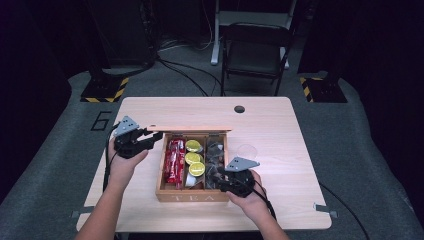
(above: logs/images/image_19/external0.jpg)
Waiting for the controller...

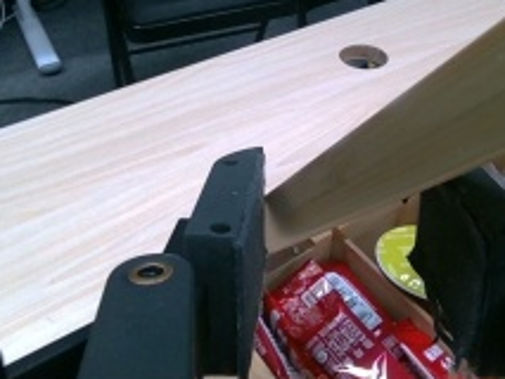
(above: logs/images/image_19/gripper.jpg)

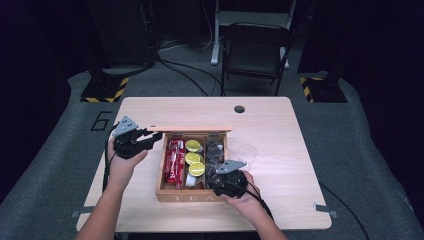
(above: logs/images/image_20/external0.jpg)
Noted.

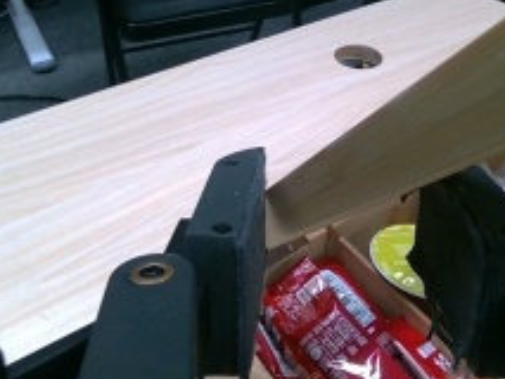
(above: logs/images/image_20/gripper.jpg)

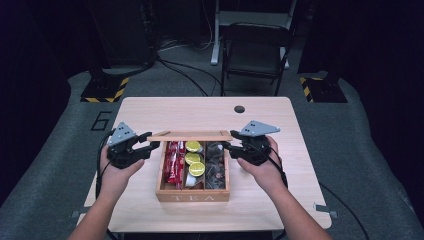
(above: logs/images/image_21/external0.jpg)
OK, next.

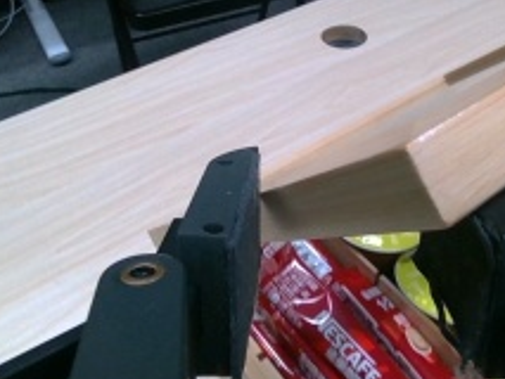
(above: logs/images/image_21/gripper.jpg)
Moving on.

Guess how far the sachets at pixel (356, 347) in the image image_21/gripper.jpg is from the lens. 21.9 cm
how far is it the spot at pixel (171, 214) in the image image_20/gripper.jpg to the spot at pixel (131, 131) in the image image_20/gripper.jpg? 10.4 cm
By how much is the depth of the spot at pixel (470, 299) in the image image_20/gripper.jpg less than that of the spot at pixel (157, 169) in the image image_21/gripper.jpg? 34.8 cm
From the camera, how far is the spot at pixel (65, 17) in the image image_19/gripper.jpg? 197.4 cm
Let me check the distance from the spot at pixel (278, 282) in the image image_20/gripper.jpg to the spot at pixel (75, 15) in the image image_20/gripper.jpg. 197.4 cm
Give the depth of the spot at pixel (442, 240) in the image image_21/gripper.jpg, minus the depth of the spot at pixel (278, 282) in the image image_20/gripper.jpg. -14.7 cm
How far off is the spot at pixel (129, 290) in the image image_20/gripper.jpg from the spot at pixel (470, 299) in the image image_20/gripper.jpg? 5.0 cm
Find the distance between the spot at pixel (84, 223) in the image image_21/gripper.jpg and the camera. 39.1 cm
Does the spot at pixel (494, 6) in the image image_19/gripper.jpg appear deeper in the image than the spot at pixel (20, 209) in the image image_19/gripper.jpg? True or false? true
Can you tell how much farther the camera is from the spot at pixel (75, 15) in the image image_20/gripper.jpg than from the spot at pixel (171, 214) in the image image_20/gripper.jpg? 159.5 cm
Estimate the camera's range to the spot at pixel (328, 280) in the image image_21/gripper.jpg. 24.5 cm
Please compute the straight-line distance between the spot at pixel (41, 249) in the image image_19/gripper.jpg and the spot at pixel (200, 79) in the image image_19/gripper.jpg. 22.1 cm
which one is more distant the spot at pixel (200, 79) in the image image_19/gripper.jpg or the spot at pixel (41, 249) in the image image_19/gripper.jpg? the spot at pixel (200, 79) in the image image_19/gripper.jpg
